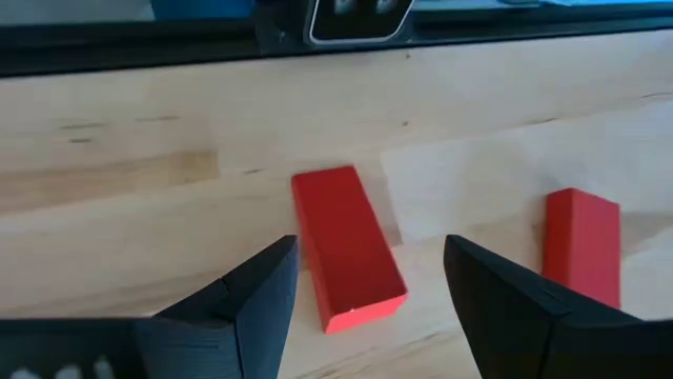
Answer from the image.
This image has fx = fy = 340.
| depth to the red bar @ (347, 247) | 12.9 centimetres |
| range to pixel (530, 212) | 17.4 centimetres |
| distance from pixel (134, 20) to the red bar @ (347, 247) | 13.0 centimetres |
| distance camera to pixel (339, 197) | 14.1 centimetres |
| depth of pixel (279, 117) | 15.0 centimetres |
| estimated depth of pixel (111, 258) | 12.1 centimetres |
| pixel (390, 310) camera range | 13.1 centimetres |
